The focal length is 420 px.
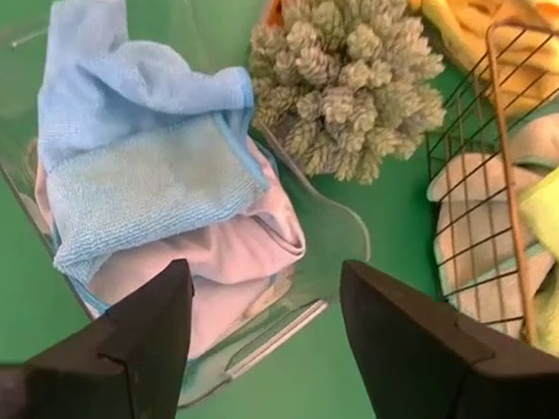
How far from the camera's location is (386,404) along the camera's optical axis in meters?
0.086

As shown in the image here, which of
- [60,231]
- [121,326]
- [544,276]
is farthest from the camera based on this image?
[544,276]

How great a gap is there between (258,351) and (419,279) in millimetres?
210

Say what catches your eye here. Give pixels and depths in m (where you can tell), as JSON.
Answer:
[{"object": "tub", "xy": [331, 235]}, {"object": "pale cloth", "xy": [235, 259], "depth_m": 0.283}]

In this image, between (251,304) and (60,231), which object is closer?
(60,231)

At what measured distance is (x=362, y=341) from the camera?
0.314 ft

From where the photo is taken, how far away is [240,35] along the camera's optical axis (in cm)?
42.5

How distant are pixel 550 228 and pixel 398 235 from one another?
11.6 cm

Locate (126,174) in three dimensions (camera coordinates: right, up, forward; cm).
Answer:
(-8.5, 1.9, 22.4)

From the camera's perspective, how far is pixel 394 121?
31.0 centimetres

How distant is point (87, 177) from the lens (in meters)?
0.223

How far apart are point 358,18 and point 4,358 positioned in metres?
0.342

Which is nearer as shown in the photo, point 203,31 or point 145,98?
point 145,98

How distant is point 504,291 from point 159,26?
382mm

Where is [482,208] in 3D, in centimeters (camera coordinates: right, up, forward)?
(16.7, 0.1, 36.9)

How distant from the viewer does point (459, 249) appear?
38.0 cm

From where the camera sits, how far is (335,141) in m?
0.310

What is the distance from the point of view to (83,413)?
4.1 centimetres
